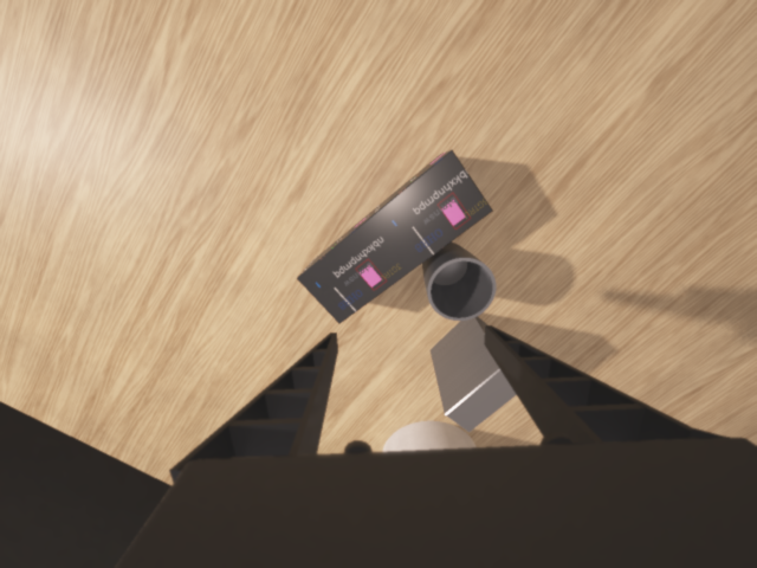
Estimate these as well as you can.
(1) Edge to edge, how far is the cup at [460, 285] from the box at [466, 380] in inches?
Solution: 1.1 in
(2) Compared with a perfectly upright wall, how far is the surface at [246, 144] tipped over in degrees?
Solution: 90 deg
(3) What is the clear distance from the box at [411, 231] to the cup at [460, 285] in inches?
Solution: 0.2 in
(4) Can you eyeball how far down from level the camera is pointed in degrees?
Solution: 70 deg
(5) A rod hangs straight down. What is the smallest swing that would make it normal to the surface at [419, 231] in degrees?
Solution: 0 deg
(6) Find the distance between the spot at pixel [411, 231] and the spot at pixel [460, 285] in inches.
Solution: 3.1 in
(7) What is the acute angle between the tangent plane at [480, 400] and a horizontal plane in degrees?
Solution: 0 deg
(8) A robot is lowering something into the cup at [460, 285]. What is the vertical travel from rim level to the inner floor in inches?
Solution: 2.3 in
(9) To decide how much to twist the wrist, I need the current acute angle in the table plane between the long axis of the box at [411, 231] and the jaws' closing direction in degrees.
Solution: 37 deg
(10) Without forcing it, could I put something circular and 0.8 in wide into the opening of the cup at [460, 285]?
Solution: Yes
